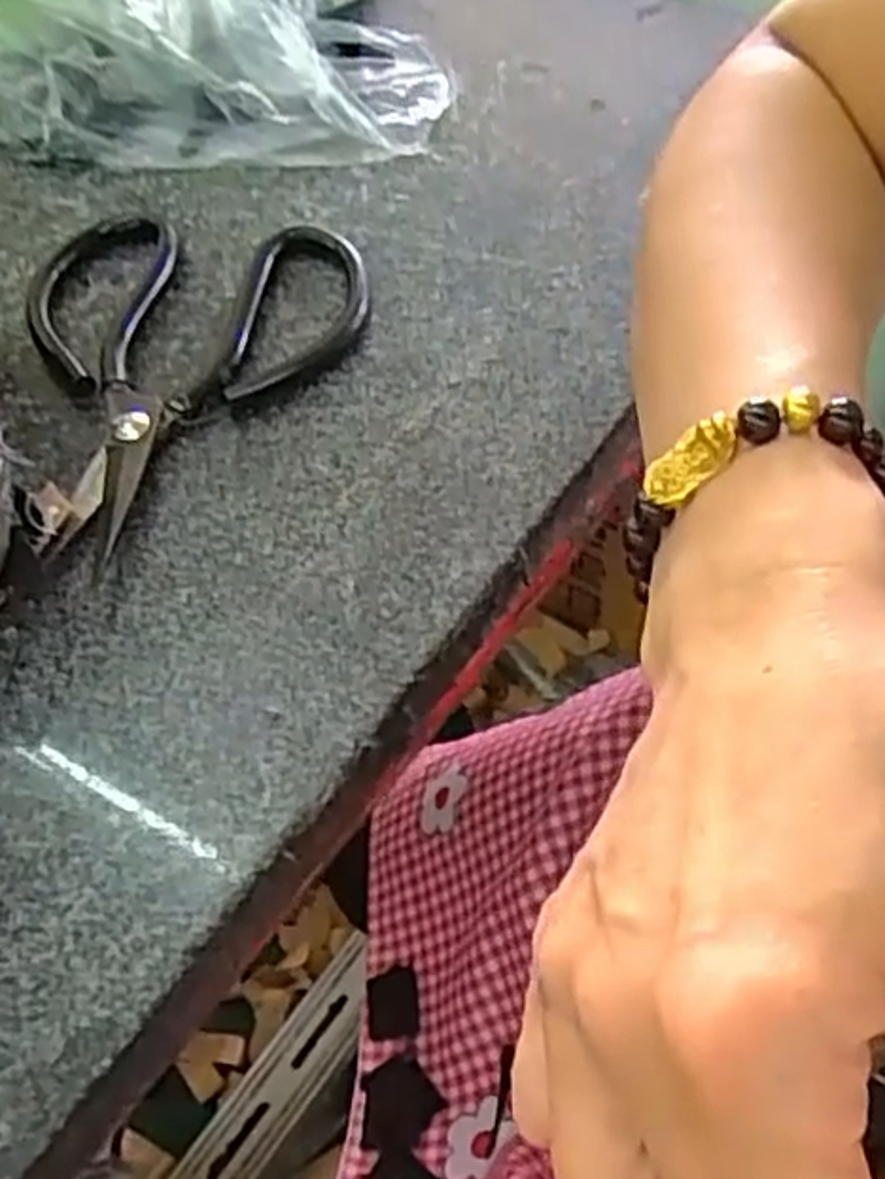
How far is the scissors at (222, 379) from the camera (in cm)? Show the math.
Edges: (29, 538), (357, 248)
Actual span across the view ≈ 15.0 cm
Span in pixels = sqrt((357 - 29)^2 + (538 - 248)^2) = 438 px
Focal length ≈ 1120 px
Distance from the camera = focal length * actual span / span in pixels = 1120 * 15.0 / 438 = 38.4 cm
